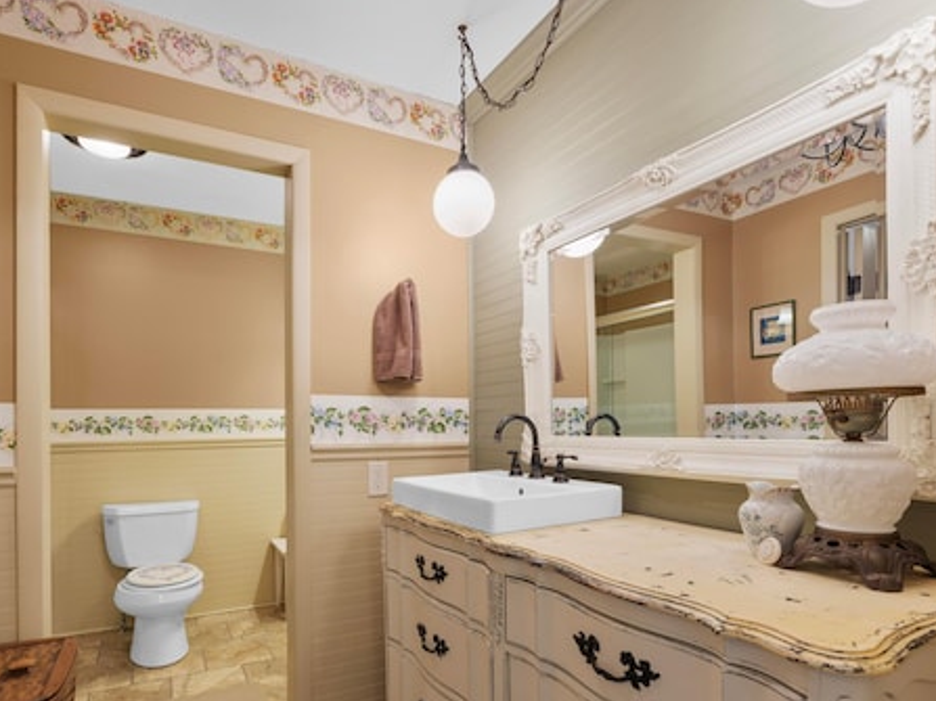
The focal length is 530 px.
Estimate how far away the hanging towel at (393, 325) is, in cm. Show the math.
Edge pixels: (404, 279), (406, 384)
Actual span: about 40.5 cm
Apparent span = sqrt((406 - 404)^2 + (384 - 279)^2) = 105 px
Distance = focal length * actual span / apparent span = 530 * 40.5 / 105 = 204.4 cm
